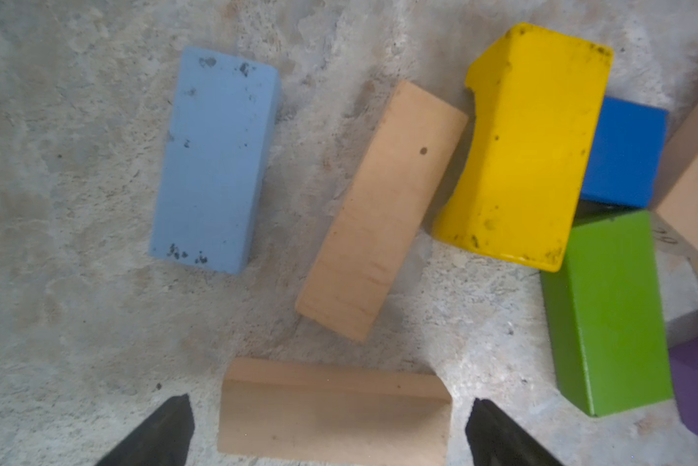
[request] How far from the tips of my gripper is the yellow arch block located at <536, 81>?
[reply] 103 mm
[request] How far from the tips of my gripper is the dark-blue cube located at <632, 125>?
[reply] 124 mm
